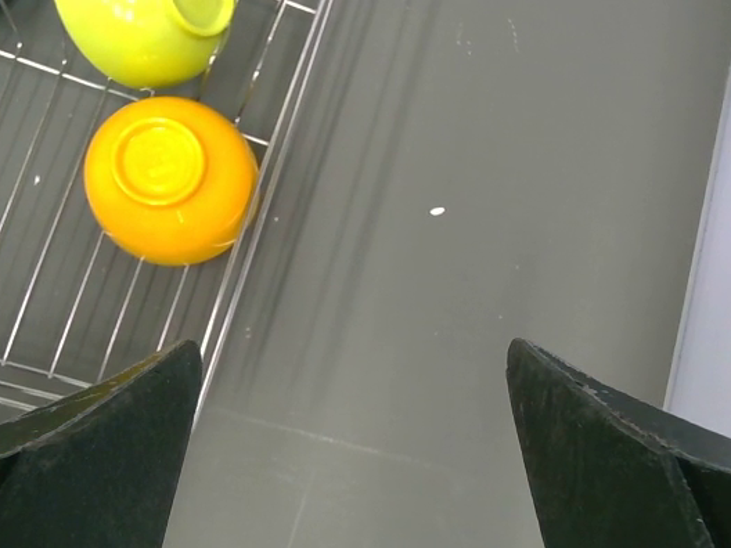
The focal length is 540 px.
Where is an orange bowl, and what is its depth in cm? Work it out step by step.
Position in the image: (170, 173)
Opposite edges: (86, 155), (247, 205)
Apparent span = sqrt((247 - 86)^2 + (205 - 155)^2) = 169 px
Actual span: about 9.6 cm
Depth = focal length * actual span / apparent span = 540 * 9.6 / 169 = 30.7 cm
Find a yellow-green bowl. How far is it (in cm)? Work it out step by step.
Position in the image: (143, 7)
Opposite edges: (60, 15), (231, 15)
Apparent span = 231 - 60 = 171 px
Actual span: about 9.4 cm
Depth = focal length * actual span / apparent span = 540 * 9.4 / 171 = 29.7 cm
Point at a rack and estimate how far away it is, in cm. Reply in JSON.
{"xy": [39, 309], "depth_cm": 37.0}
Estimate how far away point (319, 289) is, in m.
0.406
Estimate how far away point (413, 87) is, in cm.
43.4
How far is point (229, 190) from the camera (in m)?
0.334
